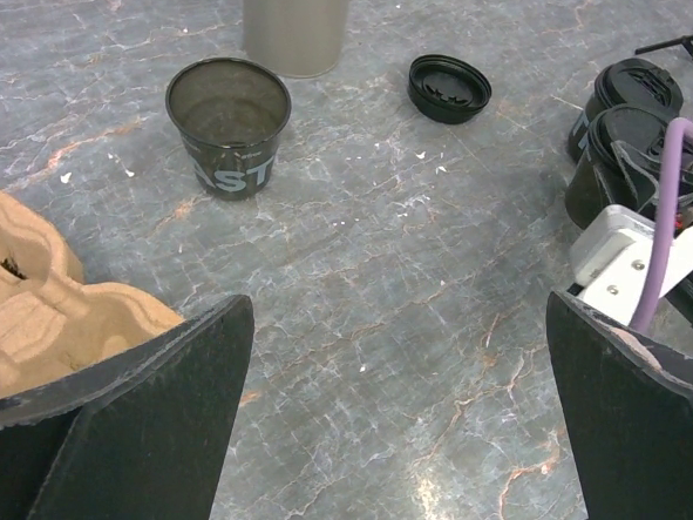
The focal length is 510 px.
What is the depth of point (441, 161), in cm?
52.2
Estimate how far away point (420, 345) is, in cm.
41.8
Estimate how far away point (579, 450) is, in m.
0.121
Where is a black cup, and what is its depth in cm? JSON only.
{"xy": [229, 105], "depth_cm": 40.9}
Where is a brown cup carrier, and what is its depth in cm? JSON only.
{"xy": [7, 325], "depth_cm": 27.7}
